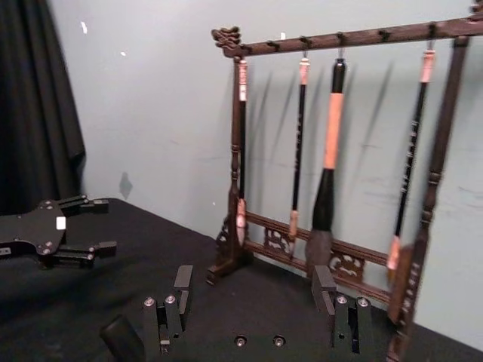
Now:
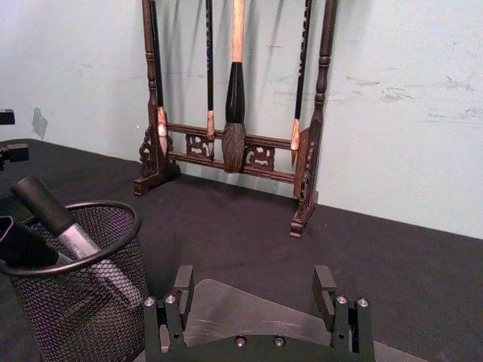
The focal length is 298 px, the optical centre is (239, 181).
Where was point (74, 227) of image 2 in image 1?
out of view
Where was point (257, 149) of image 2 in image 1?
[344, 257]
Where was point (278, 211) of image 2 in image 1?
hidden
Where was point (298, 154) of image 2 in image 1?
[396, 274]
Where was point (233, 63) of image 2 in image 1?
[325, 169]
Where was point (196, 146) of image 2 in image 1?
[275, 241]
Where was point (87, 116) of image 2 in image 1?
[168, 186]
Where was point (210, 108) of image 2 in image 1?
[294, 208]
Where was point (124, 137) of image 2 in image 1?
[200, 211]
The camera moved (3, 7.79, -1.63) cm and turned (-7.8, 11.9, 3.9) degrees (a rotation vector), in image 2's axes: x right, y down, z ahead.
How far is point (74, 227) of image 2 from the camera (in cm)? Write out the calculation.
In image 1: out of view, so can't triangulate
Depth by eye ≈ 21.8 cm
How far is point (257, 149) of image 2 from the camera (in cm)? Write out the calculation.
In image 1: (344, 257)
Lens distortion: small
Without the rotation = (344, 257) rotated by (7.8, -11.9, -3.9) degrees = (280, 208)
Shift in y = 208 - 149 = 59 px
Pixels from centre = 208 - 181 = 27 px
Depth = (focal length · move down - pixels from centre · move ahead) / shift = (298 · 7.79 - 27 · (-1.63)) / 59 = (2321.42 - (-44.01)) / 59 = 2365.43 / 59 = 40.1 cm
